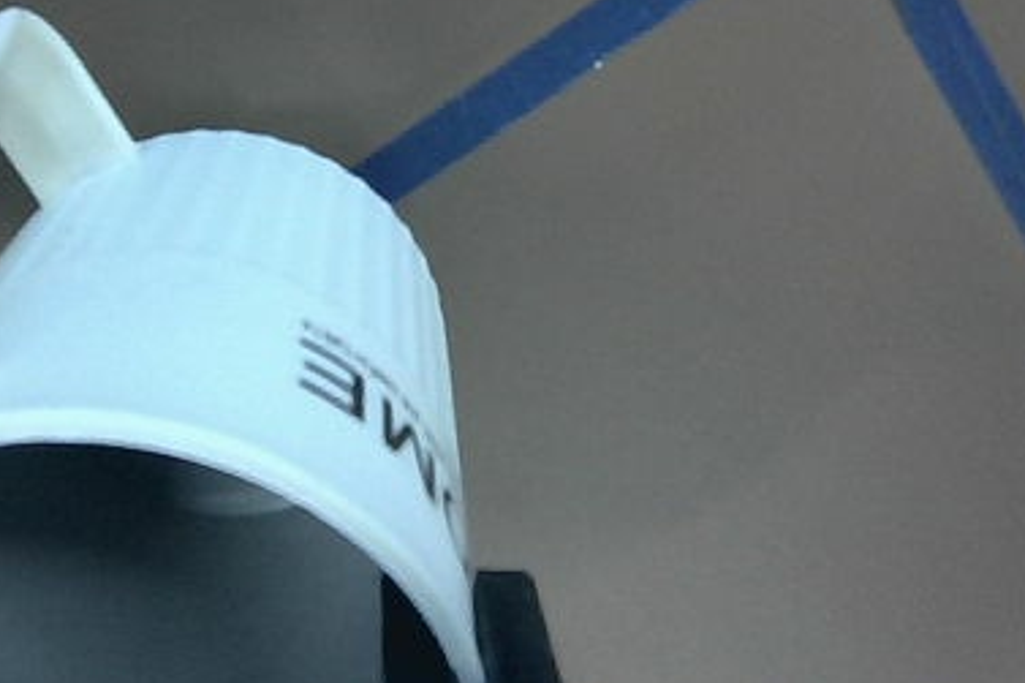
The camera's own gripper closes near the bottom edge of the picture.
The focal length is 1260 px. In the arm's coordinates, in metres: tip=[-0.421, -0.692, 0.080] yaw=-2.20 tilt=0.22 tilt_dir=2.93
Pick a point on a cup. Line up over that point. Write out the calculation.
Cup: pixel (134, 360)
Spot straight below the gripper: (386, 393)
Error right in the picture ≈ -0.037 m
Error up in the picture ≈ 0.049 m
Picture right, in the arm's axes = (cos(yaw), sin(yaw)) = (cos(-2.20), sin(-2.20)) = (-0.589, -0.808)
Picture up, in the arm's axes = (-sin(yaw), cos(yaw)) = (0.808, -0.589)
Move = error right × picture right + error up × picture up = -0.037 × (-0.589, -0.808) + 0.049 × (0.808, -0.589) = (0.061, 0.001) m
Goal = tip + move = (-0.421, -0.692) + (0.061, 0.001) = (-0.360, -0.691) m
Length of the move = √(0.061² + 0.001²) = 0.061 m
Lined up already (within 0.02 m)? 0.061 ≥ 0.02, so no
